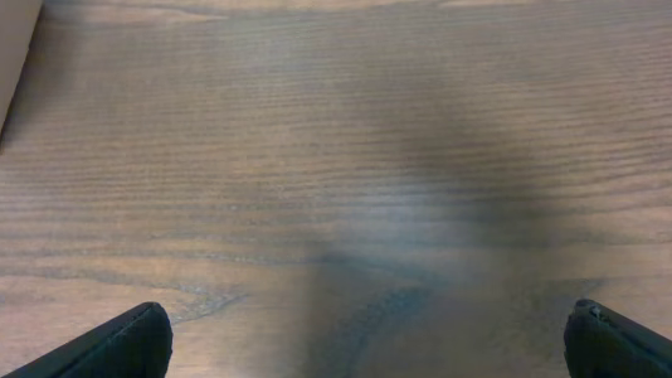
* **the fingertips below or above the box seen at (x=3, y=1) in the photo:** Below.
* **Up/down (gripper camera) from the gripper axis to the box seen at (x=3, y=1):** Up.
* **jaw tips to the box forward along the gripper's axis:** 20 cm.
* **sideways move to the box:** 22 cm to the left.
